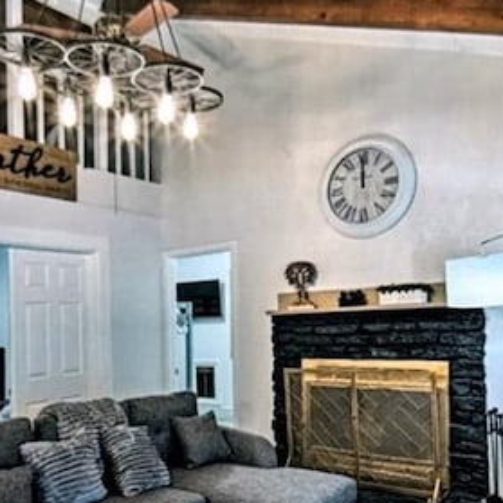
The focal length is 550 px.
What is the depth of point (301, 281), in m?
4.246
